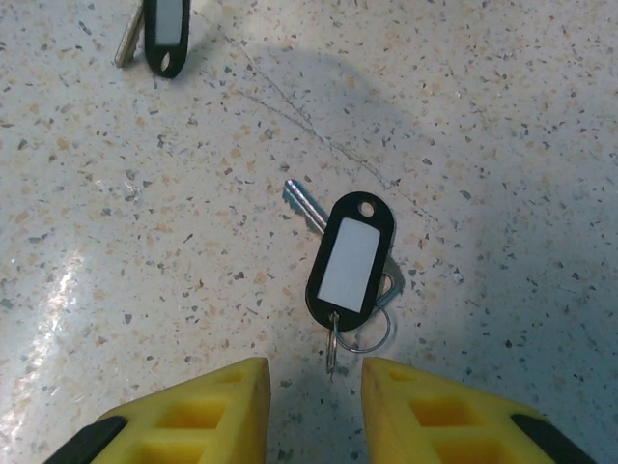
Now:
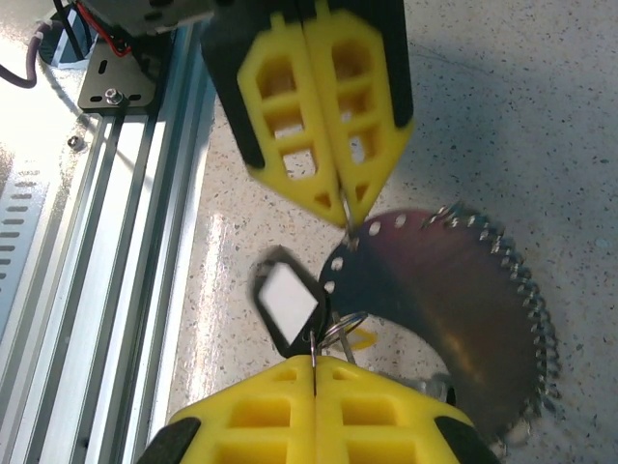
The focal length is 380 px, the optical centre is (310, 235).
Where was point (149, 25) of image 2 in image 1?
moved
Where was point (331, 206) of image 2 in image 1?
moved
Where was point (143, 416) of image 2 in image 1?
out of view
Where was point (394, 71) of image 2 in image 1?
moved
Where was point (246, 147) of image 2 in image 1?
moved
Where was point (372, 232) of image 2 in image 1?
moved
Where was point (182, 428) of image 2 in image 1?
on the gripper
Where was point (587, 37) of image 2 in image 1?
[592, 154]
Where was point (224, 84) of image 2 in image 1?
moved
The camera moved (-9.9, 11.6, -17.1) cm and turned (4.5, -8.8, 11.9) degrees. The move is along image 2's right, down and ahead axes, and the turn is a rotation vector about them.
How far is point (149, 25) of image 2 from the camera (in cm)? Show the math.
Match in image 1: it moved, so can't triangulate
Depth by eye ≈ 10.9 cm
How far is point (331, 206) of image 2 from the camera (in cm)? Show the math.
Match in image 1: it moved, so can't triangulate
Depth by eye ≈ 11.7 cm
